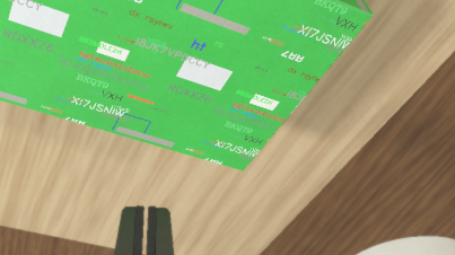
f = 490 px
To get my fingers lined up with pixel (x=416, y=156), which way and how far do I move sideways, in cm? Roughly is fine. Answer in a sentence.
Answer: Laterally, pixel (x=416, y=156) lies away from the gripper tips by 13 cm right.
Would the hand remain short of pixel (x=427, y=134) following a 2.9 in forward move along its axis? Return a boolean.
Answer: true
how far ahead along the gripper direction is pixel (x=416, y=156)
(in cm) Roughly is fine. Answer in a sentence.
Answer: The approach-axis offset between the TCP and pixel (x=416, y=156) is 10 cm.
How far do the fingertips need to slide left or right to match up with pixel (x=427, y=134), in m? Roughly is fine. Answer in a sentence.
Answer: For the fingers to line up with pixel (x=427, y=134), the hand should shift 0.13 m right.
